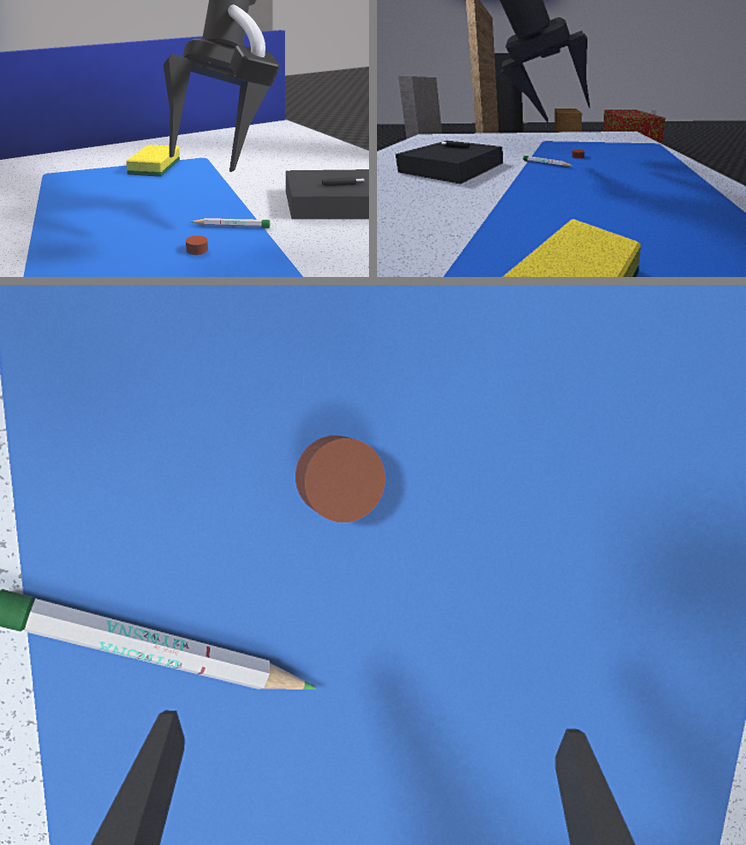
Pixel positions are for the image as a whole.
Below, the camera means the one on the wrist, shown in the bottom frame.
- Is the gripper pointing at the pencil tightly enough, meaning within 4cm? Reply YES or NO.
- NO
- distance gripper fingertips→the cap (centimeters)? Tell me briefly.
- Around 8.4cm to the cap.
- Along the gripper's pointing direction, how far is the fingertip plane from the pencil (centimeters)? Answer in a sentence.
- It's 4.8cm.
